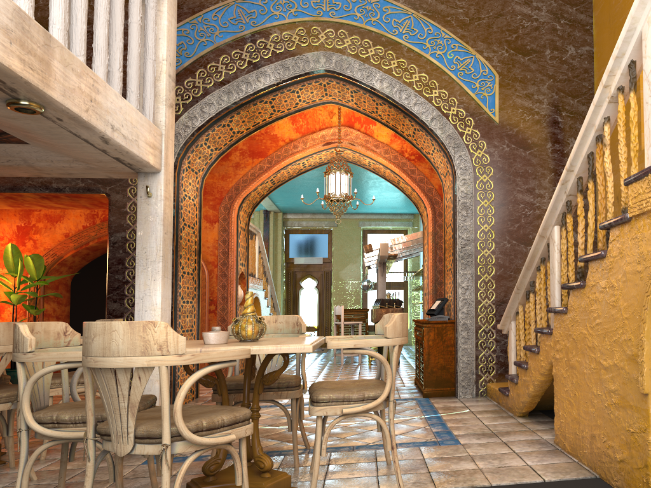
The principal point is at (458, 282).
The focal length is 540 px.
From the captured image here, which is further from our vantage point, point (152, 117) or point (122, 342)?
point (152, 117)

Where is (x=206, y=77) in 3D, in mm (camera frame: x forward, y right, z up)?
(6976, -3255, 2650)

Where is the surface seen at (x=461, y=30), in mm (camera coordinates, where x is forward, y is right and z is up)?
(7554, 20, 3526)

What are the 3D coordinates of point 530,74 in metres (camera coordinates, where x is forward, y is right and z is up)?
(7.69, 1.01, 2.96)

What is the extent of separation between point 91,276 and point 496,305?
8.03 metres

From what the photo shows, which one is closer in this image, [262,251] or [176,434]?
[176,434]

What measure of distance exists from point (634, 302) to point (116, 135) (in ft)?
12.6

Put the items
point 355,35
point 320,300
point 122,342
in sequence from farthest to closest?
point 320,300
point 355,35
point 122,342

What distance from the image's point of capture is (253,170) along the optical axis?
397 inches

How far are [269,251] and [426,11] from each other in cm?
1131

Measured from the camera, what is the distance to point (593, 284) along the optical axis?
12.7 feet

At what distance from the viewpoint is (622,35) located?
3.42 meters

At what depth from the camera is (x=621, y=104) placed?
3.65 m

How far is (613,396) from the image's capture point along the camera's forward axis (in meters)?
3.57

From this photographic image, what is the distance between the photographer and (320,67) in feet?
23.3

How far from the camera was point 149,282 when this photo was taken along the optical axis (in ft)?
15.6

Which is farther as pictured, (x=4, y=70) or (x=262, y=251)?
(x=262, y=251)

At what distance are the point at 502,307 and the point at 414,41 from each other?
12.7 feet

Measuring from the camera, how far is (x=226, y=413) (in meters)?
2.85

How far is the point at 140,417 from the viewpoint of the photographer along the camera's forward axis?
281 centimetres

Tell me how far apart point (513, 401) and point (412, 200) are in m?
6.55

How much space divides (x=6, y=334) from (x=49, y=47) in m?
2.05

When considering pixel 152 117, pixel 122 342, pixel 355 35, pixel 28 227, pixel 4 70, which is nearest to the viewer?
pixel 122 342
